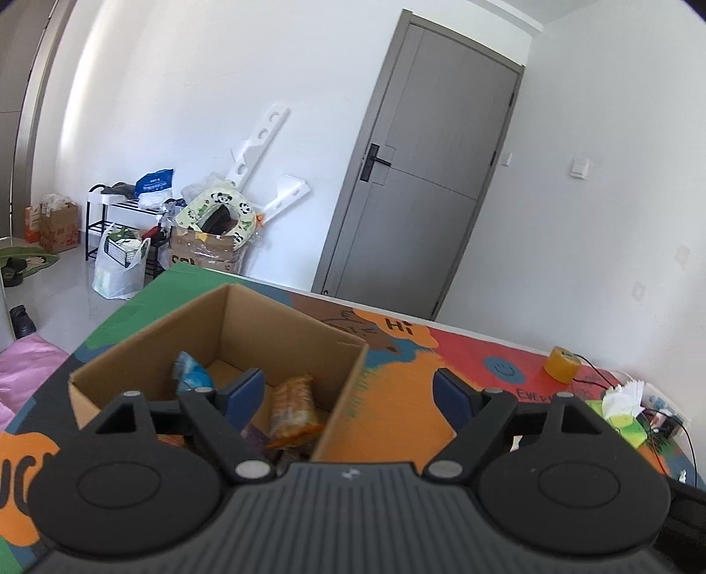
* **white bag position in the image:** [117, 264]
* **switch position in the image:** [579, 167]
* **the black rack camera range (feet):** 5.6
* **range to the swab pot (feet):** swab pot not found
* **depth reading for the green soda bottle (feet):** no green soda bottle in this image
